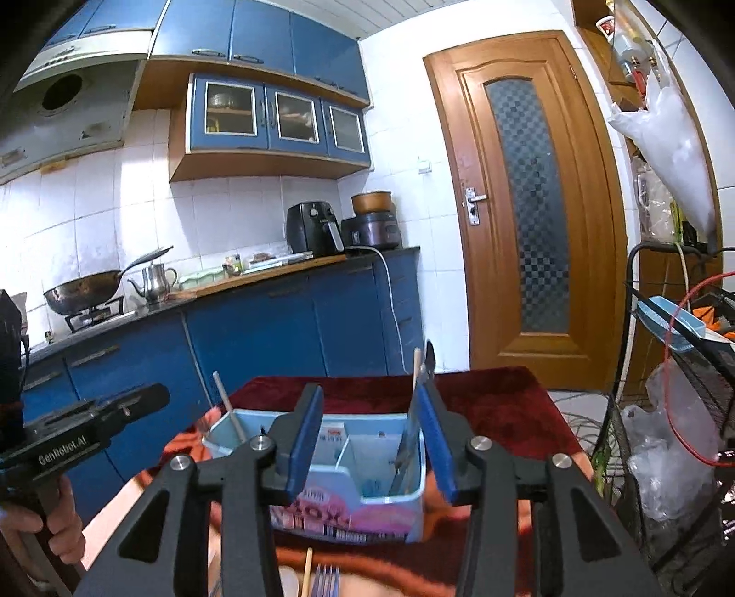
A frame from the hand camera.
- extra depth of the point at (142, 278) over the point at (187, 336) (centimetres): 21
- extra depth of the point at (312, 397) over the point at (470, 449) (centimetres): 3
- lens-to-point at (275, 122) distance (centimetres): 99
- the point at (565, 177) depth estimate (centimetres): 92
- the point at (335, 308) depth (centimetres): 110
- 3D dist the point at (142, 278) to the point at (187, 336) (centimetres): 52
